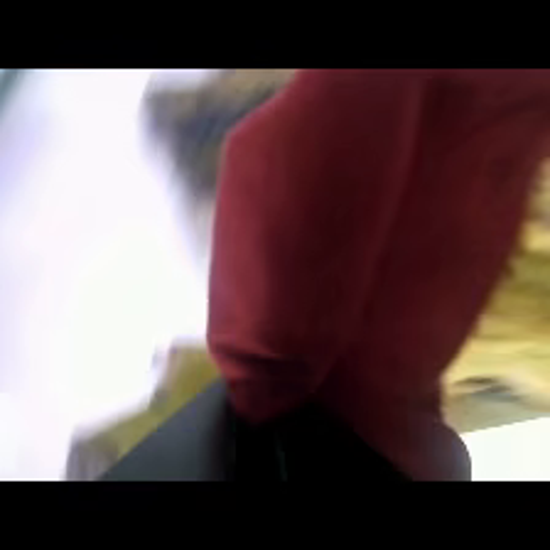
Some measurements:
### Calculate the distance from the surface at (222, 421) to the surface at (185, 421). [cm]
0.8 cm

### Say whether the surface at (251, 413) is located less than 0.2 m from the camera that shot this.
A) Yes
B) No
A

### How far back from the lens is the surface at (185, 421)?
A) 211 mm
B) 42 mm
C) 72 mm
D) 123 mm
D

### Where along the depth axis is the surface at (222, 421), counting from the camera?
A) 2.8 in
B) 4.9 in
B

